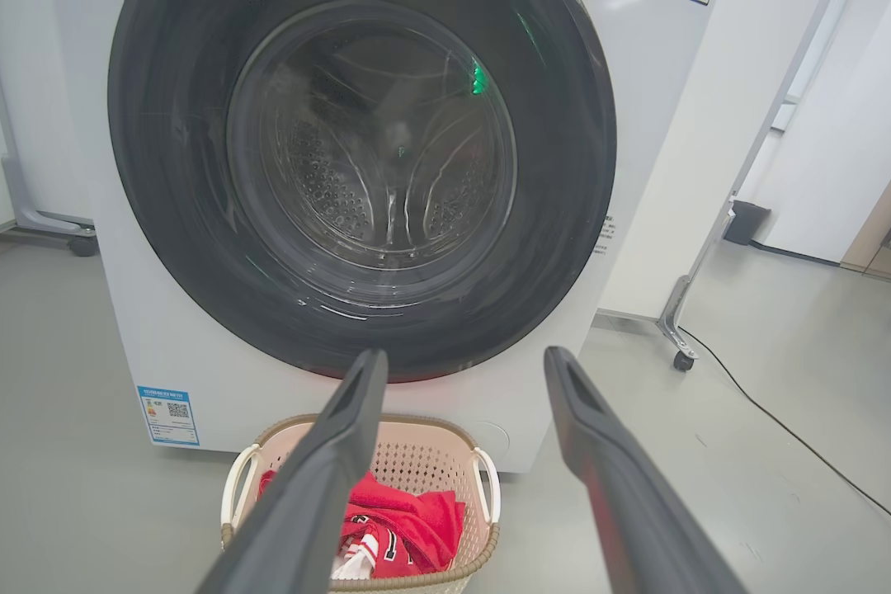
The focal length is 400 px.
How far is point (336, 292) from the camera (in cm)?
46.8
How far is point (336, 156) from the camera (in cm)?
43.7
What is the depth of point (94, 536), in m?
0.43
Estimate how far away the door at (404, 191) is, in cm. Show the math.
Actual size ≈ 45.5 cm
Edges: (125, 191), (610, 191)
Size in the image = 610 - 125 = 485 px
Depth = focal length · actual size / size in the image = 400 · 45.5 / 485 = 37.5 cm
